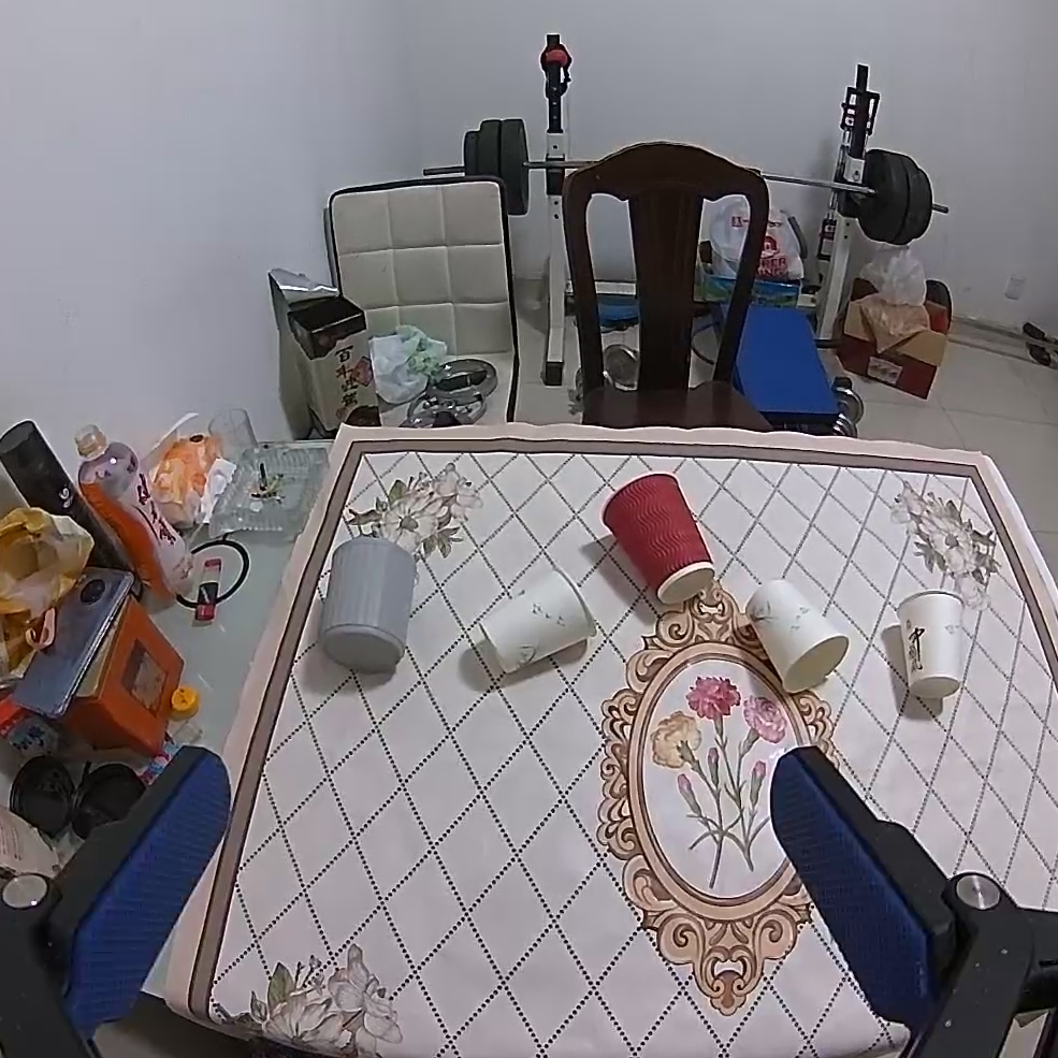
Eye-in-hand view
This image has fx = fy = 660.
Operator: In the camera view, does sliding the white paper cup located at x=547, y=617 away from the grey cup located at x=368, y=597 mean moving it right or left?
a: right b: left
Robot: a
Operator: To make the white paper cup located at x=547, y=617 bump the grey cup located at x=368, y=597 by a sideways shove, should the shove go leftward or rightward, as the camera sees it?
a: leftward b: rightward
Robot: a
